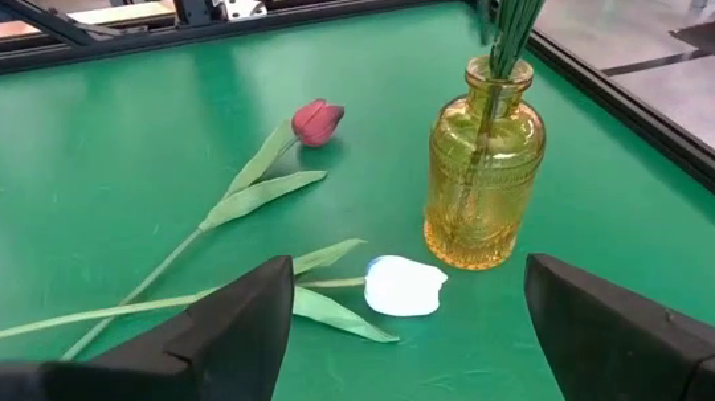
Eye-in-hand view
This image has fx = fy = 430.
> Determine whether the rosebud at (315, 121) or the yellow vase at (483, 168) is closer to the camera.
the yellow vase
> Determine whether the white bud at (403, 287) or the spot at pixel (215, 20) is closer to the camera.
the white bud at (403, 287)
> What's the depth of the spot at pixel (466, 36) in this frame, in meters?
0.524 meters
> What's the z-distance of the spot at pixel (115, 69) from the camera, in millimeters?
508 millimeters
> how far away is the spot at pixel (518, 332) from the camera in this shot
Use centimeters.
24.8 centimeters
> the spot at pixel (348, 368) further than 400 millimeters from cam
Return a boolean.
false
